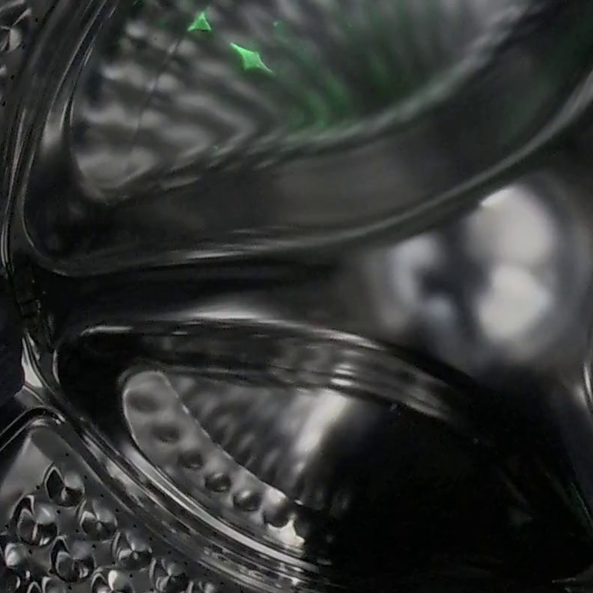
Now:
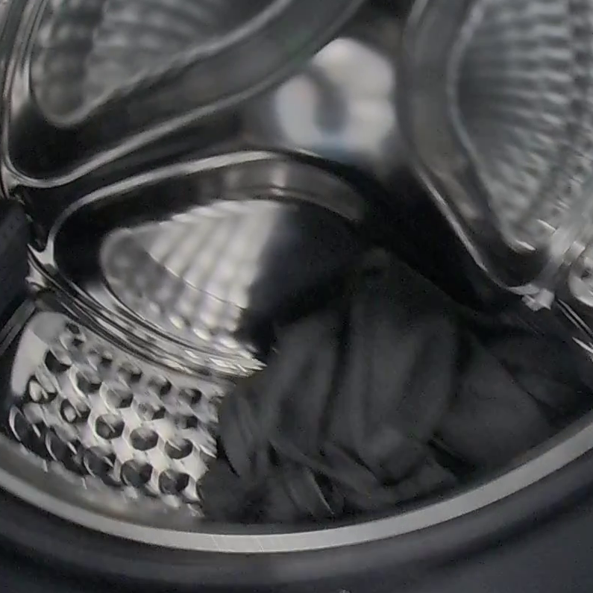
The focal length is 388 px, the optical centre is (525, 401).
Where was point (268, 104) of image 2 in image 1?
[387, 254]
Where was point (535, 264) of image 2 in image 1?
out of view
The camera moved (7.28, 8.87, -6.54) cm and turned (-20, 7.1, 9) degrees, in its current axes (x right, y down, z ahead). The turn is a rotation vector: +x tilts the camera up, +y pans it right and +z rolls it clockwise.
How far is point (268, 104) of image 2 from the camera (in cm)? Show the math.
Match in image 1: (387, 254)
Lens distortion: too large to triangulate
Estimated depth ~ 17.4 cm
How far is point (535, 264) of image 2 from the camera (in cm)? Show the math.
Match in image 1: out of view, so can't triangulate
Estimated depth ~ 38.1 cm
